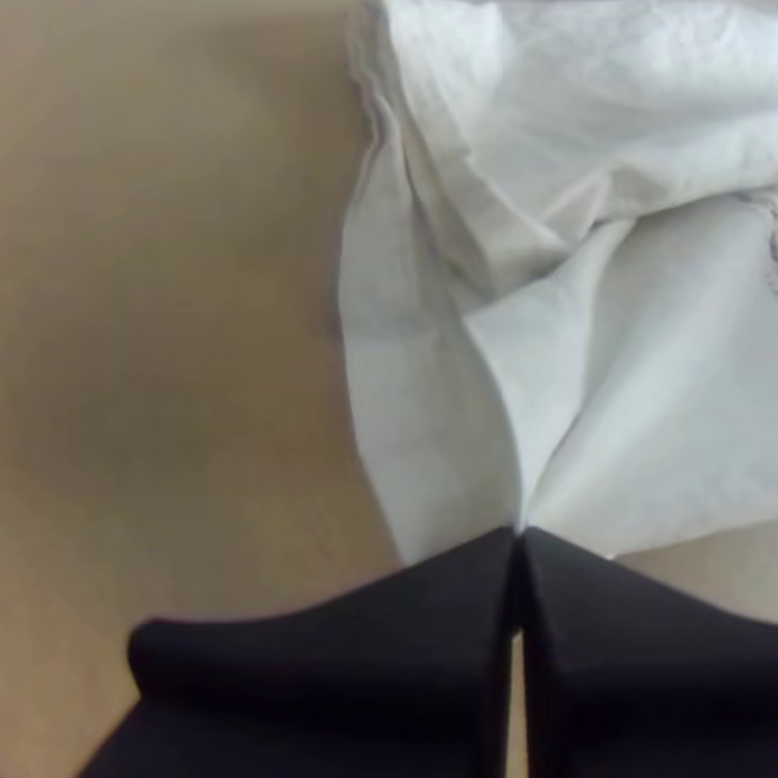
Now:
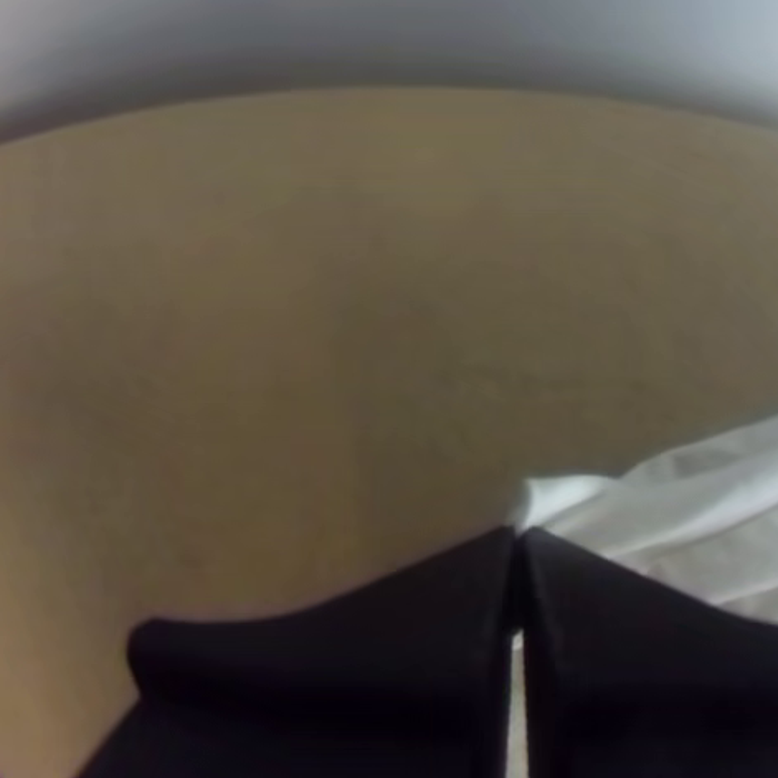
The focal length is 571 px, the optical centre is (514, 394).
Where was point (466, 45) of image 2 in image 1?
out of view
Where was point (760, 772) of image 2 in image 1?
on the gripper
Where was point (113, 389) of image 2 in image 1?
[147, 6]
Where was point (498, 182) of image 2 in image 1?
out of view
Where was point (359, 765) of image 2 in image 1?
on the gripper
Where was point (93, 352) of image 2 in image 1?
out of view
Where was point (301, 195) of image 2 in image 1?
out of view
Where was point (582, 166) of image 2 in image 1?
out of view
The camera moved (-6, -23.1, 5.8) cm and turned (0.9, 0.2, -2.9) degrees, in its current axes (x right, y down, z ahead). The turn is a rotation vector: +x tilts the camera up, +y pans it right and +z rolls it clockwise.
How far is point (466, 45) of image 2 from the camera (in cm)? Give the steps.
Same point in image 1: out of view, so can't triangulate
Depth ≈ 32.7 cm
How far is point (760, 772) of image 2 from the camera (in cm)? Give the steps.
Same point in image 1: it moves with the camera, so can't triangulate
Depth ≈ 3.5 cm
